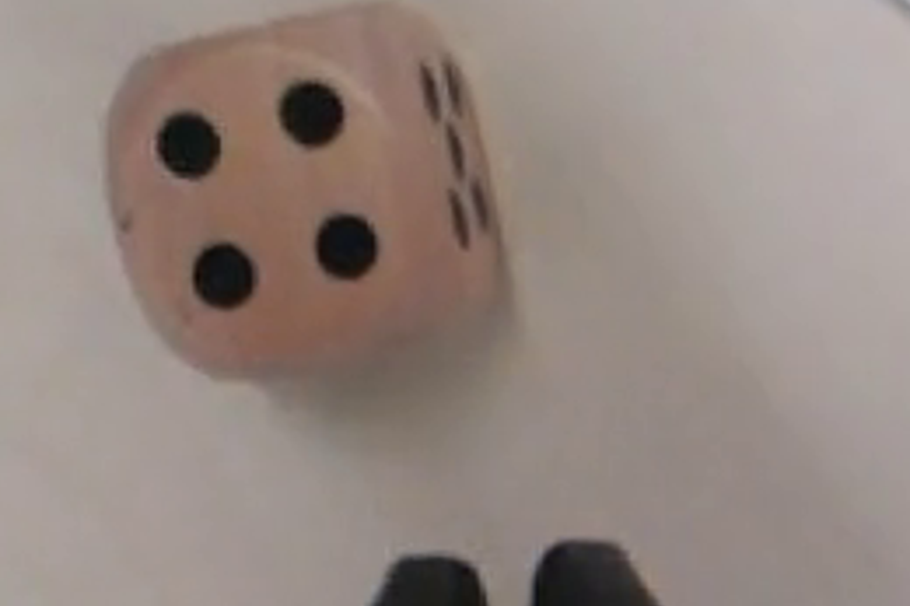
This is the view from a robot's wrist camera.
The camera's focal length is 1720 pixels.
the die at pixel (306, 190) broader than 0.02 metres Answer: yep
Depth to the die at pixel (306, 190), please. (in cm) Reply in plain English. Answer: The estimated depth of the die at pixel (306, 190) from the camera is 15.5 centimetres.
